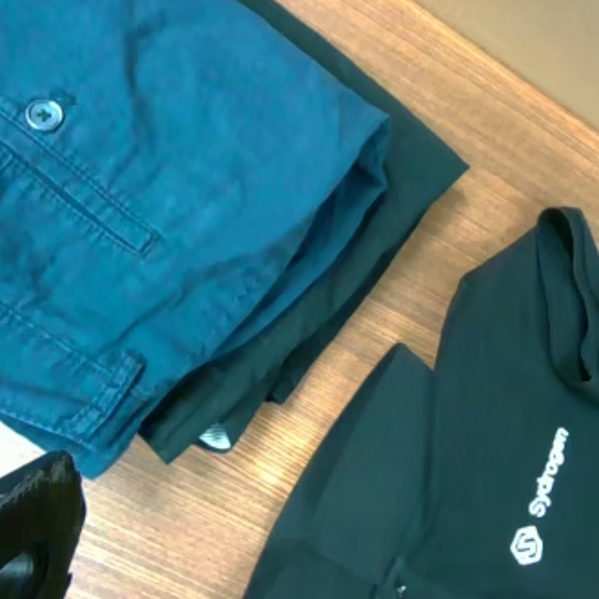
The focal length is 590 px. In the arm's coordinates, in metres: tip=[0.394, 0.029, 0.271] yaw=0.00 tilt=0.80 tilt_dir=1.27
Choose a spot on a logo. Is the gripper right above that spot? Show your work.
Logo: pixel (525, 545)
Going straight down, the gripper lands at: (231, 459)
Gap right in the image ~ 0.197 m
Gap up in the image ~ -0.053 m
Image right, in the arm's axes = (cos(yaw), sin(yaw)) = (cos(0.00), sin(0.00)) = (1.000, 0.000)
Image up, in the arm's axes = (-sin(yaw), cos(yaw)) = (0.000, 1.000)
Move = gap right * image right + gap up * image up = 0.197 * (1.000, 0.000) + (-0.053) * (0.000, 1.000) = (0.197, -0.053) m
Goal = tip + move = (0.394, 0.029) + (0.197, -0.053) = (0.591, -0.024) m
Distance to move = sqrt(0.197**2 + (-0.053)**2) = 0.204 m
Lined up (within 0.02 m)? 0.204 >= 0.02, so no
